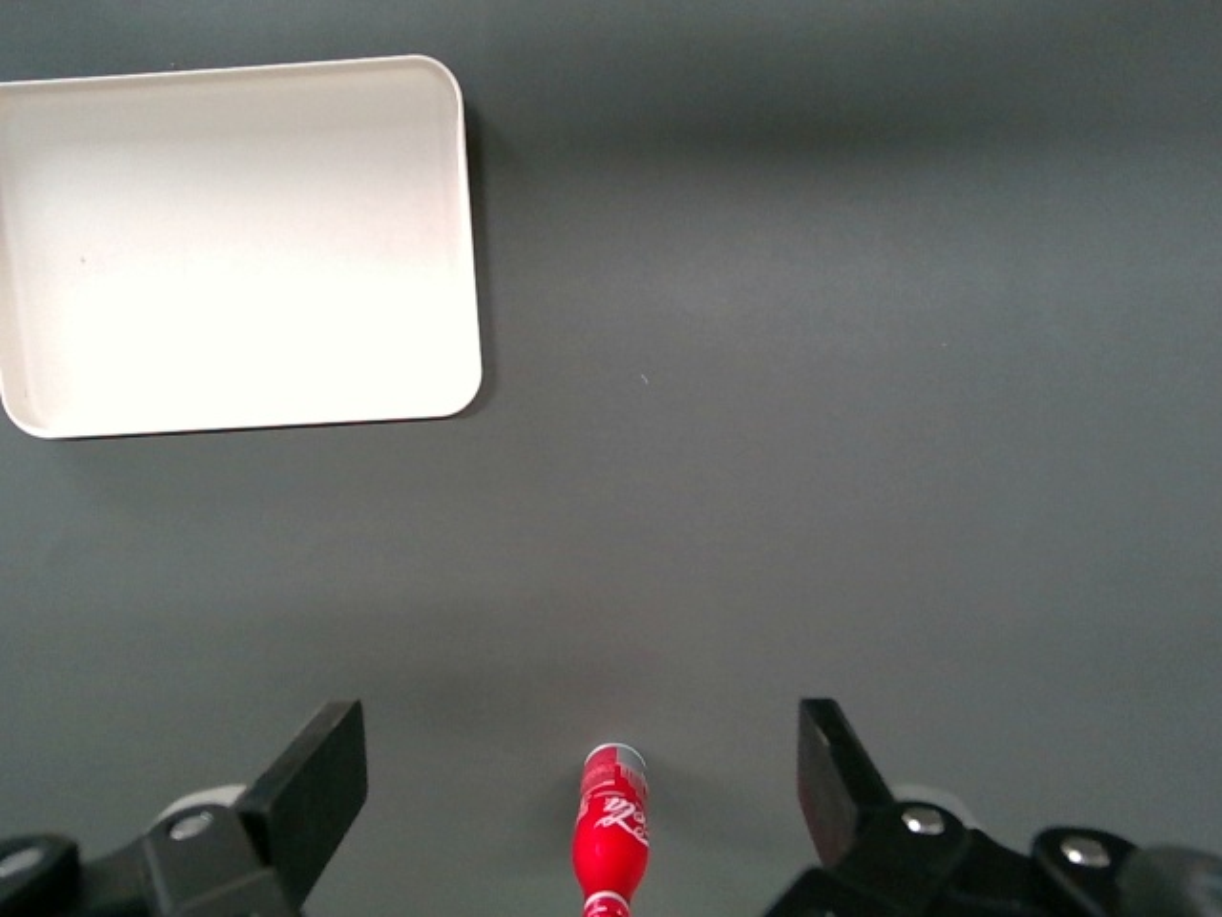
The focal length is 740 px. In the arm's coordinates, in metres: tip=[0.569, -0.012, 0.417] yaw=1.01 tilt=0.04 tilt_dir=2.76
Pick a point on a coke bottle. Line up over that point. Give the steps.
Coke bottle: pixel (608, 835)
Where the gripper would land: (615, 481)
Gap right in the image ≈ -0.007 m
Gap up in the image ≈ -0.222 m
Image right, in the arm's axes = (cos(yaw), sin(yaw)) = (cos(1.01), sin(1.01)) = (0.532, 0.847)
Image up, in the arm's axes = (-sin(yaw), cos(yaw)) = (-0.847, 0.532)
Move = gap right × image right + gap up × image up = -0.007 × (0.532, 0.847) + (-0.222) × (-0.847, 0.532) = (0.184, -0.124) m
Target = tip + move = (0.569, -0.012) + (0.184, -0.124) = (0.753, -0.136) m
Length of the move = √(0.184² + (-0.124)²) = 0.222 m
Lined up before moving (within 0.02 m)? 0.222 ≥ 0.02, so no
